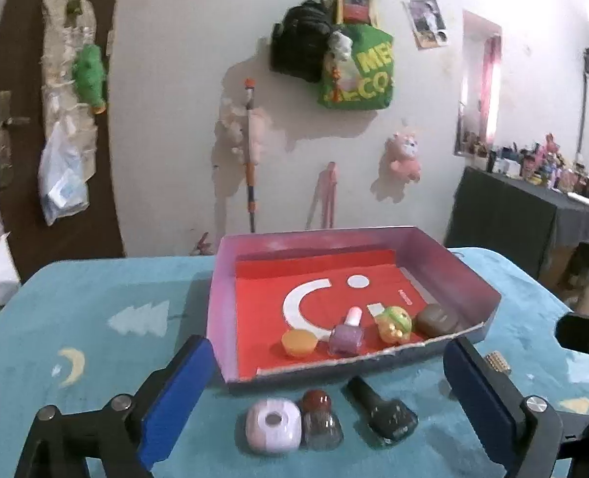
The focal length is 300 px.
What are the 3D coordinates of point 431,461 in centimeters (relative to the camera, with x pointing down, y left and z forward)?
(18.1, -10.7, 17.6)

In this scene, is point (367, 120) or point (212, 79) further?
point (367, 120)

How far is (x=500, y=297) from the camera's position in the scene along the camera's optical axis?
0.919 ft

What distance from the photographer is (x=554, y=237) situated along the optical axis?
0.89m

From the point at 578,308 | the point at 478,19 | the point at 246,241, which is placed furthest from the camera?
the point at 578,308

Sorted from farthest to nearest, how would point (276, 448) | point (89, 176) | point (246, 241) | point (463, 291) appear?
point (89, 176) > point (246, 241) > point (463, 291) > point (276, 448)

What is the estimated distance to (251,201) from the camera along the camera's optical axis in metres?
1.24

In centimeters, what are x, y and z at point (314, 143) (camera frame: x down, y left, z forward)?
(-43.5, -8.6, 132.9)

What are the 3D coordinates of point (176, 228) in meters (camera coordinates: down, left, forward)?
(-0.059, 0.578, 1.403)

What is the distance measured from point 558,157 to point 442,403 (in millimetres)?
2069

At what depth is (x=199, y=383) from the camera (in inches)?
3.88

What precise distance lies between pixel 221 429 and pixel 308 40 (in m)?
1.18

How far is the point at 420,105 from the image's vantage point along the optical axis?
1302 millimetres

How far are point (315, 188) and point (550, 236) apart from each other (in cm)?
107.9

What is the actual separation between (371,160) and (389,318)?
121.2 centimetres

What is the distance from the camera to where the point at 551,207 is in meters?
0.88

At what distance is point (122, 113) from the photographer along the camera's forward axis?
1.14m

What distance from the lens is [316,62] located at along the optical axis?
1.05 meters

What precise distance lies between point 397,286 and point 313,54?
99.3 centimetres

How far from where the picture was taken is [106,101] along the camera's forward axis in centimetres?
108.7

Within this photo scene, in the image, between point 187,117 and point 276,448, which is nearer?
point 276,448

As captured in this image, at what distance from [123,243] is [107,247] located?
0.570 feet

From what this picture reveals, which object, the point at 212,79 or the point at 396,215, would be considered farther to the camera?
the point at 396,215
